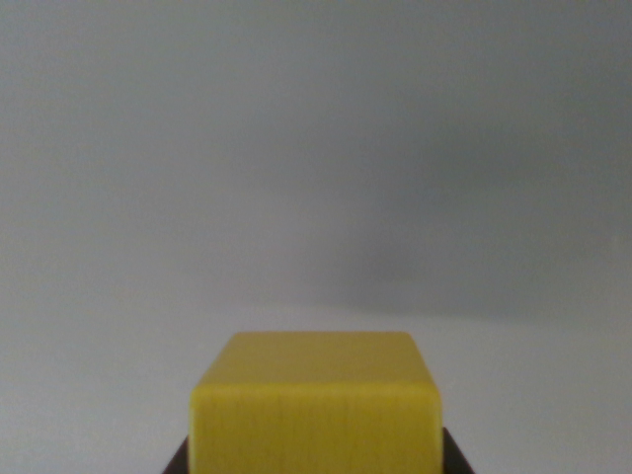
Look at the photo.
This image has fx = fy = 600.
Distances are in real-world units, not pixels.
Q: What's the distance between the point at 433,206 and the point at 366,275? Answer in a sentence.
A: The real-world distance between the point at 433,206 and the point at 366,275 is approximately 3.2 centimetres.
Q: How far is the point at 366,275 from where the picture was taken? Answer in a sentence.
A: The point at 366,275 lies at roughly 20.8 centimetres from the camera.
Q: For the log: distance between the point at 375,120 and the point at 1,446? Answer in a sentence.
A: The straight-line distance between the point at 375,120 and the point at 1,446 is 18.0 centimetres.
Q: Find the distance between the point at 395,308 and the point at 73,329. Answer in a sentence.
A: The real-world distance between the point at 395,308 and the point at 73,329 is approximately 11.4 centimetres.
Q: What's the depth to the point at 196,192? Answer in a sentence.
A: From the lens, the point at 196,192 is about 20.8 centimetres away.
